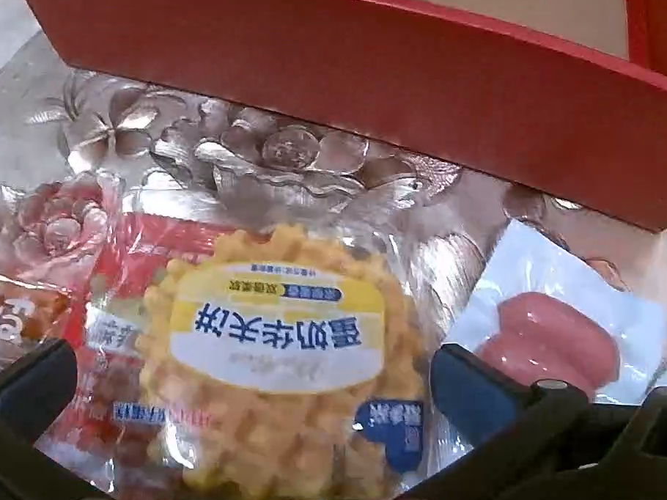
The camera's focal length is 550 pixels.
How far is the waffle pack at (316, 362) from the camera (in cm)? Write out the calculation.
Physical size ≈ 6.7 cm
Endpoints: (143, 362), (416, 363)
Apparent size = sqrt((416 - 143)^2 + (363 - 362)^2) = 273 px
Depth = focal length * physical size / apparent size = 550 * 6.7 / 273 = 13.5 cm
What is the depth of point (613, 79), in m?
0.123
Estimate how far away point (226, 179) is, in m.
0.204
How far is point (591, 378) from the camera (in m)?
0.138
